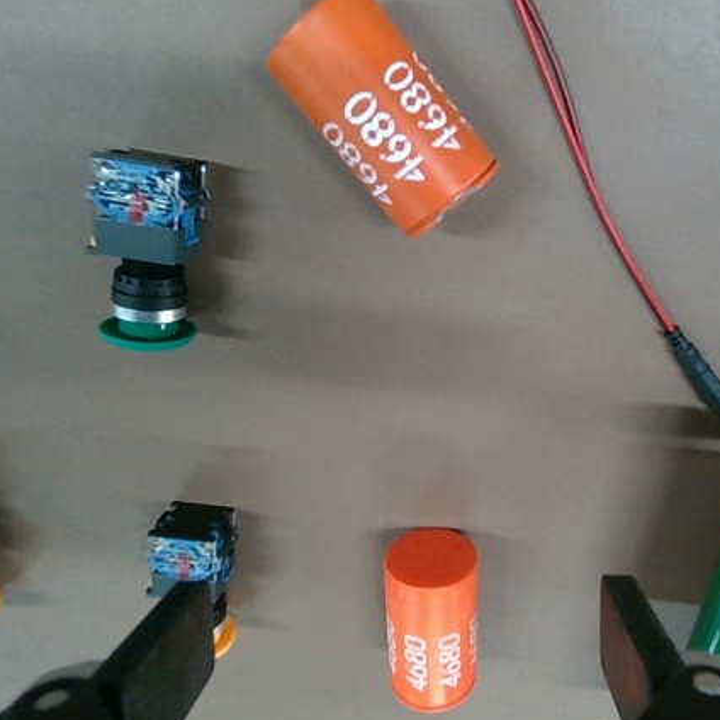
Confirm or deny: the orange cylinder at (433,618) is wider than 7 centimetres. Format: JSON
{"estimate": false}

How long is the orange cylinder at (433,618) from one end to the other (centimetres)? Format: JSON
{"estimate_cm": 9.1}

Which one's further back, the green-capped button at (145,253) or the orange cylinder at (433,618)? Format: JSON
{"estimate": "orange cylinder"}

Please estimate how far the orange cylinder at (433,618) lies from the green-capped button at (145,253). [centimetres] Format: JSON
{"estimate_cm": 20.5}

